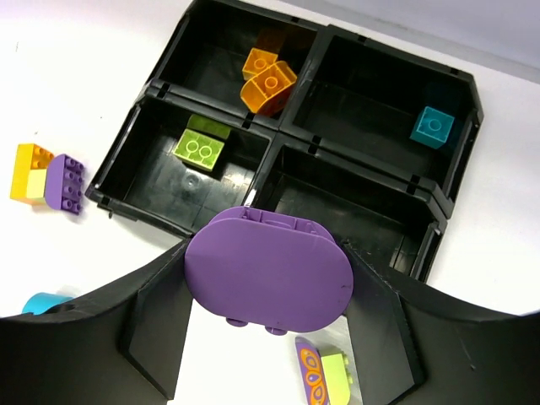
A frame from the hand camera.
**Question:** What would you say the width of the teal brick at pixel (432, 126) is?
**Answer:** 36 mm.

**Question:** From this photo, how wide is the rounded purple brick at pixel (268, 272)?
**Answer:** 42 mm.

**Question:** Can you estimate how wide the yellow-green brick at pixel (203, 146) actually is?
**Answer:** 46 mm.

